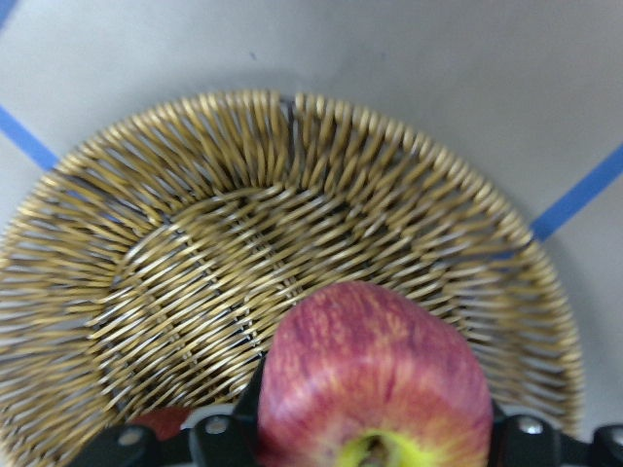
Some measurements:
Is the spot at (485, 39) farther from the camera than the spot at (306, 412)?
yes
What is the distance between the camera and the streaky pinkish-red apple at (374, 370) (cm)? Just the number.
10.4
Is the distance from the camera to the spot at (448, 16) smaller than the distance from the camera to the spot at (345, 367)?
no
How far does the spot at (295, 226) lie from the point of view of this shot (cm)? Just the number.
19.8
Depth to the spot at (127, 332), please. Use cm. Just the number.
21.1
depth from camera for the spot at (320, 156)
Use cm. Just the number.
17.8
